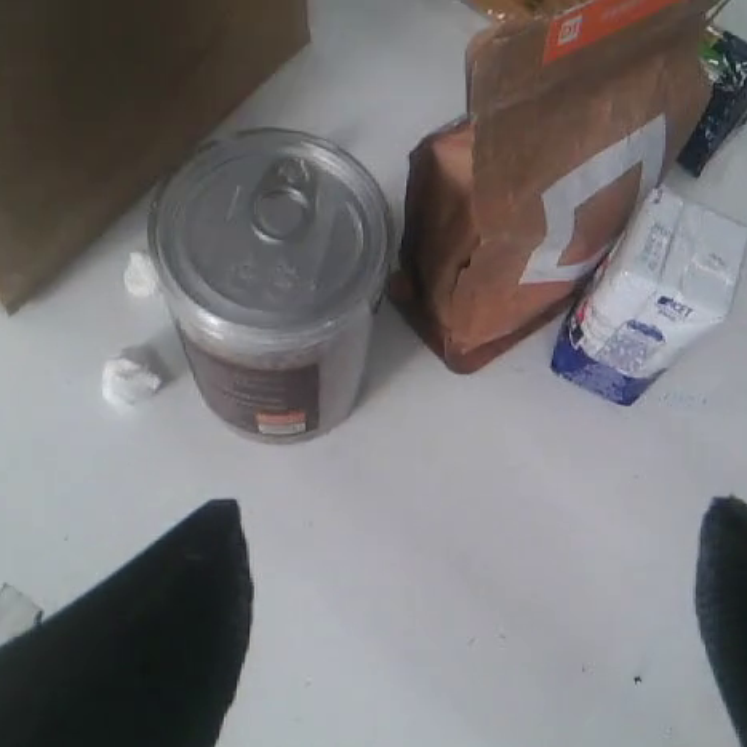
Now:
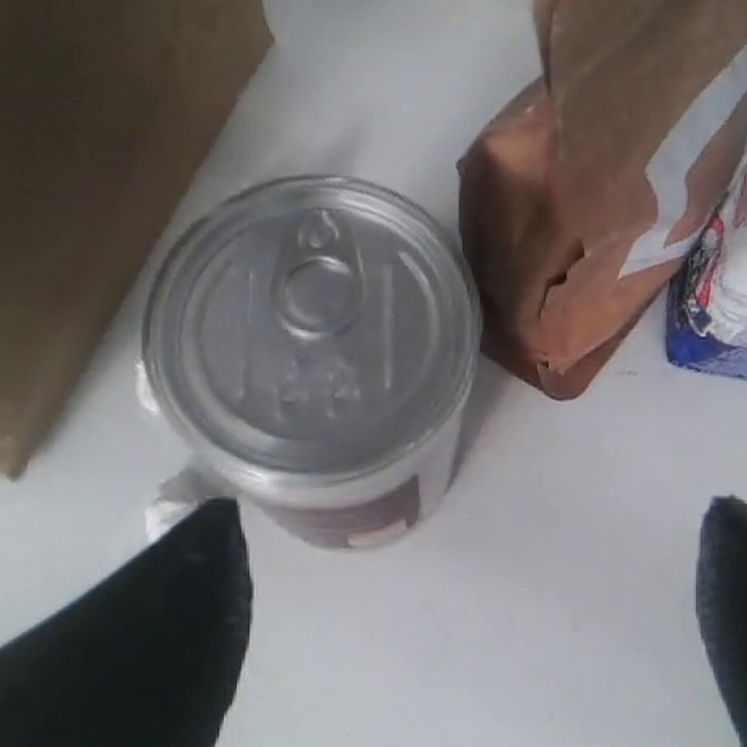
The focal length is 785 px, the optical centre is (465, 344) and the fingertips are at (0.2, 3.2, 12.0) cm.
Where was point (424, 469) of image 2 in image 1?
[327, 366]
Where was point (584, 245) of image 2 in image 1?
[481, 235]
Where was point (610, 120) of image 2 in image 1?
[517, 150]
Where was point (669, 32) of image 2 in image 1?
[577, 101]
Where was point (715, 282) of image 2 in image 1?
[589, 303]
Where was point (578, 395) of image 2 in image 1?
[471, 373]
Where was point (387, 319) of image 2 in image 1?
[326, 243]
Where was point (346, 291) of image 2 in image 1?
[302, 217]
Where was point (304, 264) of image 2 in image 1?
[278, 191]
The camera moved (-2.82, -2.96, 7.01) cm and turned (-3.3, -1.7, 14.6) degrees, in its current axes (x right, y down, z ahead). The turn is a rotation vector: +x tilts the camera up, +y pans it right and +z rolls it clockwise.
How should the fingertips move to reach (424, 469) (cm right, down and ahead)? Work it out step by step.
In image 1: (327, 366)
Lens distortion: small
Corrected for the turn = (327, 366) rotated by (3.3, 1.7, -14.6) degrees = (355, 352)
Parallax in y = 352 - 469 = -117 px
Pixels from centre = 352 - 344 = 8 px
Depth = (focal length · move down - pixels from centre · move ahead) / parallax = (785 · (-2.96) - 8 · 7.01) / (-117) = (-2323.6 - 56.08) / (-117) = -2379.68 / (-117) = 20.3 cm
Right of the camera = (x - centre x) · depth / focal length = (424 - 465) · 20.3 / 785 = -1.1 cm
Down from the camera = (y - centre y) · depth / focal length = (469 - 344) · 20.3 / 785 = 3.2 cm
Offset = (right, down, depth) - fingertips = (-1.1, 3.2, 20.3) - (0.2, 3.2, 12.0) = (-1.3, 0.0, 8.3) cm
Would the fingertips close on that exact spot? no
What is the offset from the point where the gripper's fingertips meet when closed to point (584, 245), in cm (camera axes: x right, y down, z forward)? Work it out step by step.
In image 1: (481, 235)
Lens distortion: small
Corrected for the turn = (481, 235) rotated by (3.3, 1.7, -14.6) degrees = (470, 185)
Parallax in x = 470 - 584 = -114 px
Pixels from centre = 470 - 465 = 5 px
Depth = (focal length · move right - pixels from centre · move ahead) / parallax = (785 · (-2.82) - 5 · 7.01) / (-114) = (-2213.7 - 35.05) / (-114) = -2248.75 / (-114) = 19.7 cm
Right of the camera = (x - centre x) · depth / focal length = (584 - 465) · 19.7 / 785 = 3.0 cm
Down from the camera = (y - centre y) · depth / focal length = (245 - 344) · 19.7 / 785 = -2.5 cm
Offset = (right, down, depth) - fingertips = (3.0, -2.5, 19.7) - (0.2, 3.2, 12.0) = (2.8, -5.7, 7.7) cm
Would the fingertips close on that exact spot? no
